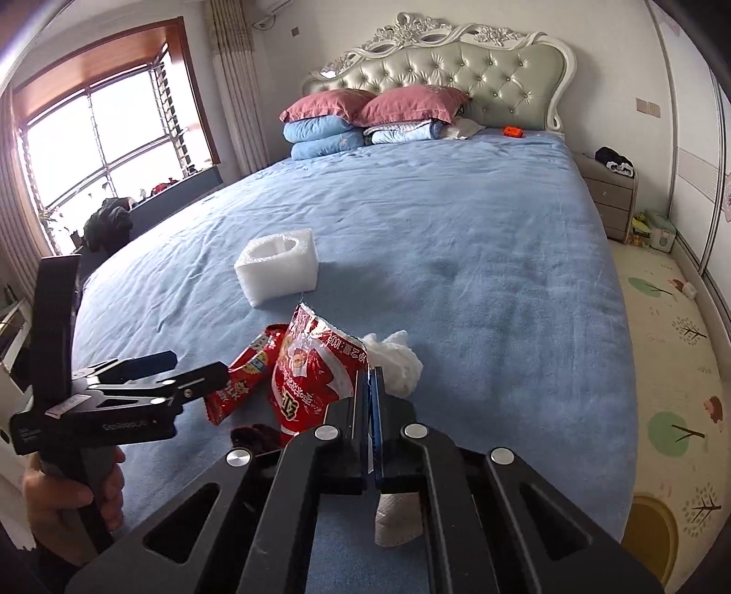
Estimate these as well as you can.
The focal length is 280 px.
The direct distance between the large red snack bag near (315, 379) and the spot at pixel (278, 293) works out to one hundred eighty-nine millimetres.
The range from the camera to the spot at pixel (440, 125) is one thousand two hundred twenty-five millimetres.
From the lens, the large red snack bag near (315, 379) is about one hundred thirty-six millimetres away.
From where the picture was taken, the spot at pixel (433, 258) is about three hundred twenty-one millimetres away.
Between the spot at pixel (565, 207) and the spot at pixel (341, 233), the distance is four hundred three millimetres.
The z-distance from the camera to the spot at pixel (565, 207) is three hundred eighty-one millimetres.
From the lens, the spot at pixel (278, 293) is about three hundred three millimetres away.
